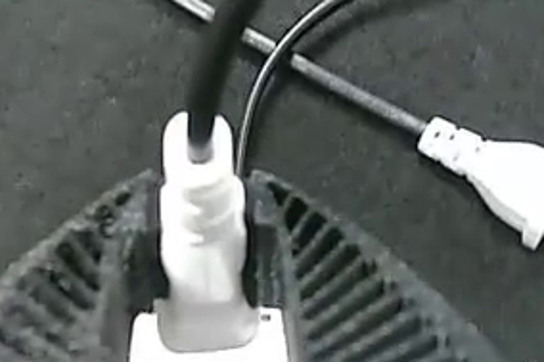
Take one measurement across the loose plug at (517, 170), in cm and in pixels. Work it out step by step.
Actual span ~ 2.1 cm
Edge pixels: (505, 223), (525, 141)
Apparent span = sqrt((525 - 505)**2 + (223 - 141)**2) = 84 px
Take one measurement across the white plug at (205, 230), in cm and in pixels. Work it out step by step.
Actual span ~ 1.2 cm
Edge pixels: (159, 235), (245, 226)
Apparent span = sqrt((245 - 159)**2 + (235 - 226)**2) = 86 px
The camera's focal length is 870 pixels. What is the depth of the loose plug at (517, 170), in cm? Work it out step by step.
Depth = focal length * actual span / apparent span = 870 * 2.1 / 84 = 21.8 cm
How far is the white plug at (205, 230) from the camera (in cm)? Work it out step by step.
Depth = focal length * actual span / apparent span = 870 * 1.2 / 86 = 12.1 cm
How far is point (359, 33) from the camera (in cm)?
25.0
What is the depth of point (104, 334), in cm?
9.9
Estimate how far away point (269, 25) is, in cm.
25.2
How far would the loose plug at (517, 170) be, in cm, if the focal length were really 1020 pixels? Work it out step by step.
Depth = focal length * actual span / apparent span = 1020 * 2.1 / 84 = 25.5 cm
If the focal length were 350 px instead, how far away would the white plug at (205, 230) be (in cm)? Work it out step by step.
Depth = focal length * actual span / apparent span = 350 * 1.2 / 86 = 4.9 cm
